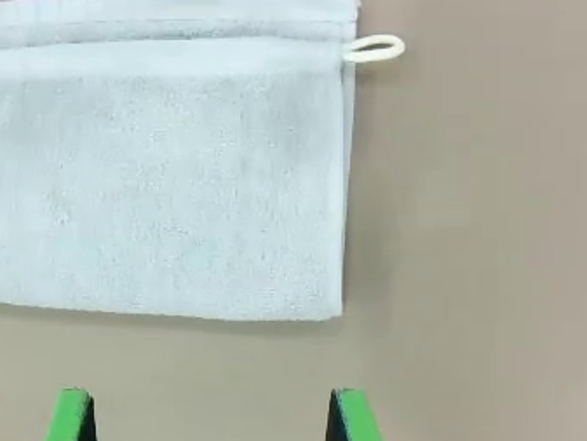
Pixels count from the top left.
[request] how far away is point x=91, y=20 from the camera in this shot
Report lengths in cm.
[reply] That's 34.8cm.
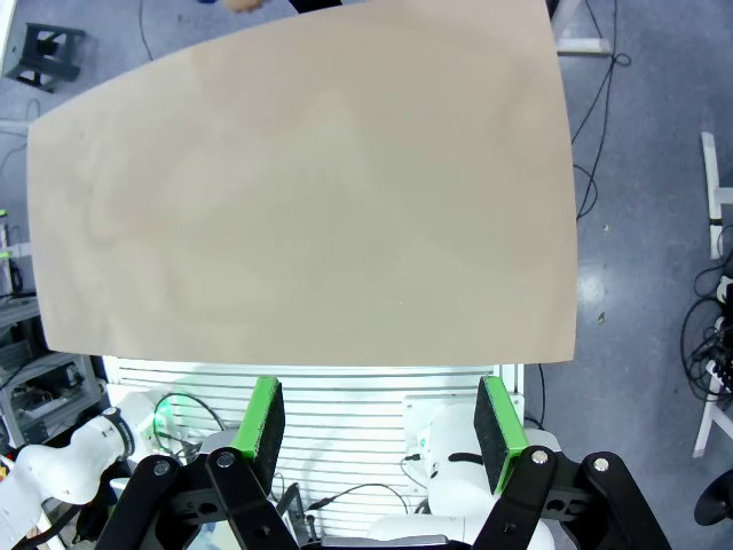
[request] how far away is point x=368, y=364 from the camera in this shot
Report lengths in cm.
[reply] That's 66.8cm.
